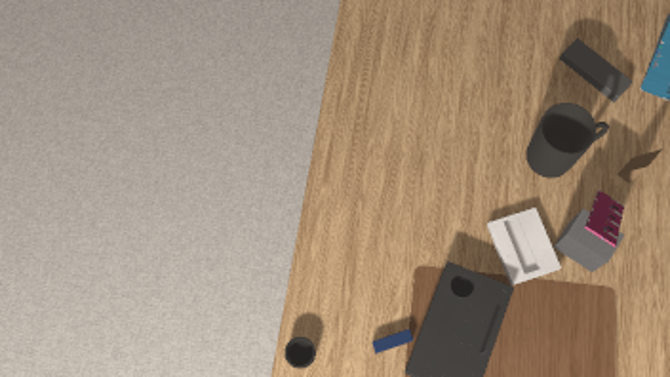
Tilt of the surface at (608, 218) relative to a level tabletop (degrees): 46
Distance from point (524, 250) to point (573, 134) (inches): 9
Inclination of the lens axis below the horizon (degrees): 71
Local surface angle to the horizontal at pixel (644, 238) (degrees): 0
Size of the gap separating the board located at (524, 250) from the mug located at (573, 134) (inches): 3
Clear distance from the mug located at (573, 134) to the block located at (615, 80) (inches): 4
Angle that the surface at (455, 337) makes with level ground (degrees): 0
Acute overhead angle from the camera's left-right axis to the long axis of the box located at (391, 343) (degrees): 18
